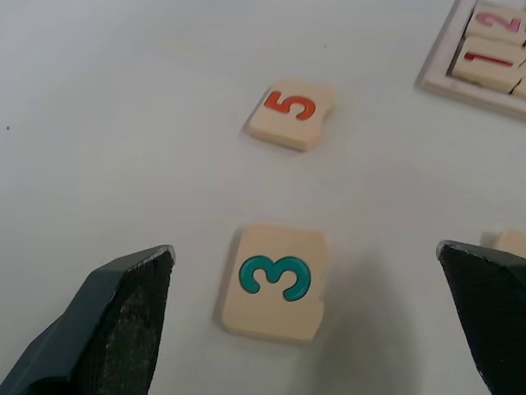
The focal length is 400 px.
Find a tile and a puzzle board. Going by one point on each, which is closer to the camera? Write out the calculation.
Tile: pixel (274, 303), depth ≈ 11.2 cm
Puzzle board: pixel (509, 54), depth ≈ 18.3 cm
Comparison: 11.2 < 18.3
Closer to the camera: tile
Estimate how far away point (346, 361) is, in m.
0.104
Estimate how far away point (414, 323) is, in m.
0.110
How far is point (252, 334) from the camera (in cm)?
10.7
